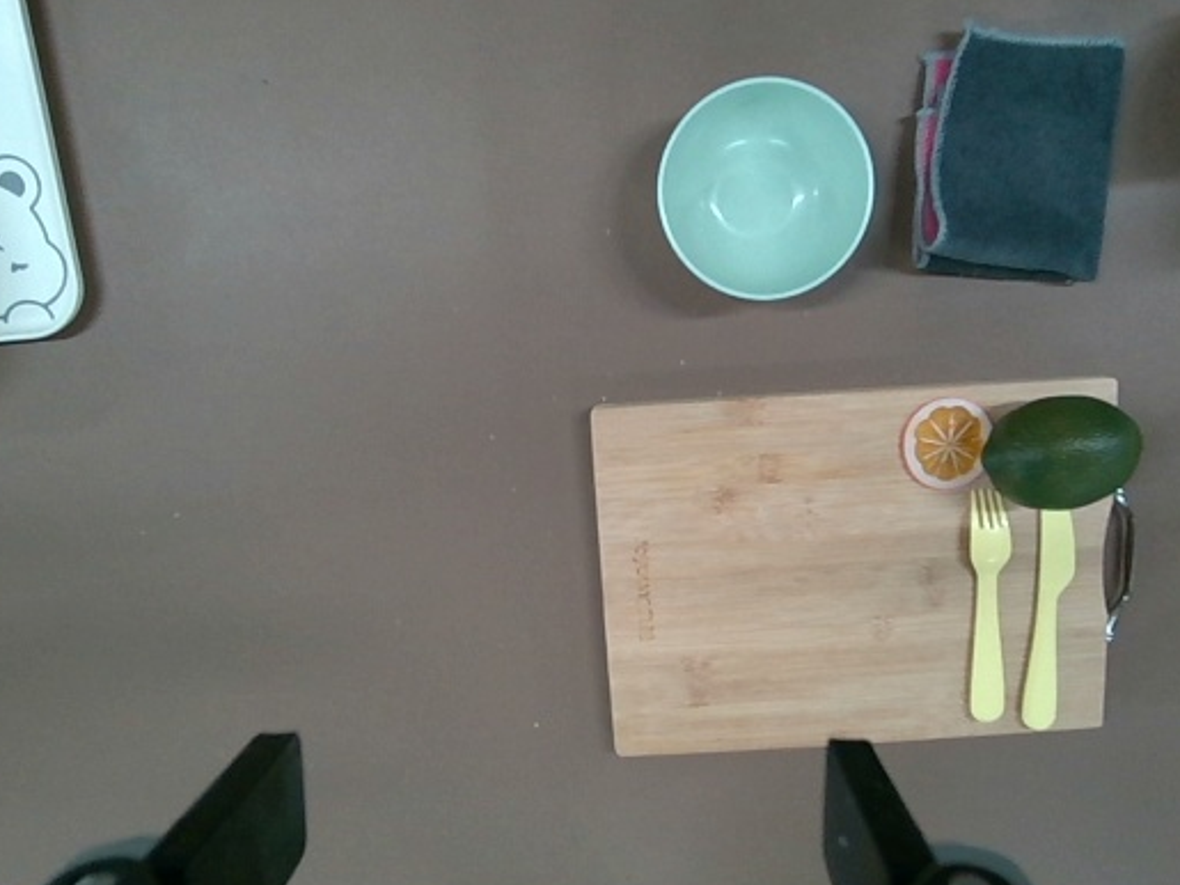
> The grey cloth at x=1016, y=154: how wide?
approx. 0.119 m
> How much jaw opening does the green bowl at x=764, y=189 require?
approx. 0.120 m
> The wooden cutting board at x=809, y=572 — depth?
approx. 0.572 m
